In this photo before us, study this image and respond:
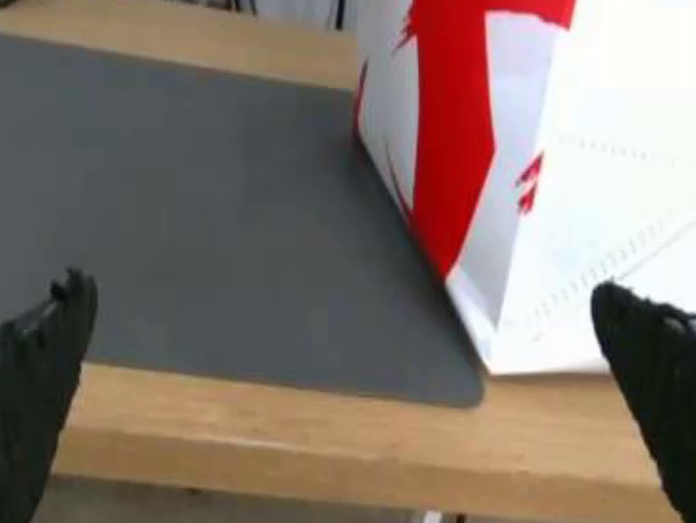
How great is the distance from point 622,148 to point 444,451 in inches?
5.09

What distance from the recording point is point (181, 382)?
271 millimetres

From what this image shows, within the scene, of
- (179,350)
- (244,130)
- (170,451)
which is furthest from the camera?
(244,130)

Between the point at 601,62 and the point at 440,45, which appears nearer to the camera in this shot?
the point at 601,62

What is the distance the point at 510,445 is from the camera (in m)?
0.29

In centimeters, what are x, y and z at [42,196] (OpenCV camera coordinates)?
(-18.9, -3.0, 36.5)

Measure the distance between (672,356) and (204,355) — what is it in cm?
22.3

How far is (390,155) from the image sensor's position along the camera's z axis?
0.38m

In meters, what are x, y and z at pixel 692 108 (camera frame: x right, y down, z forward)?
(0.152, -0.050, 0.282)

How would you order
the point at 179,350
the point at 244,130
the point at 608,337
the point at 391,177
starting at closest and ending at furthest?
1. the point at 608,337
2. the point at 179,350
3. the point at 391,177
4. the point at 244,130

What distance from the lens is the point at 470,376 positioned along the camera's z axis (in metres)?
0.32

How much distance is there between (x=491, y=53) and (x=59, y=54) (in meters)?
0.43

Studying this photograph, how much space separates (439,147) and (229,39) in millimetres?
440

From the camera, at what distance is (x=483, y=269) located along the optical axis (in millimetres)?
307

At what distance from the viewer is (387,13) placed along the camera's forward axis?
1.164 feet

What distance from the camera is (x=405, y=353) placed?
32.3cm

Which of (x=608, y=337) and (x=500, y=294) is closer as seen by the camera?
(x=608, y=337)

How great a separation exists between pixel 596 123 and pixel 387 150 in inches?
5.30

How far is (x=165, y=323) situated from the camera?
0.30m

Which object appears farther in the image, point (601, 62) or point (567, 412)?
point (567, 412)

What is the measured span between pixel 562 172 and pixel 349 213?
175mm

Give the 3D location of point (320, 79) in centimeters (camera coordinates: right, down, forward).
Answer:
(-2.8, -14.3, 64.9)

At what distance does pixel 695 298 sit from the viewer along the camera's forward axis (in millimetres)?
318
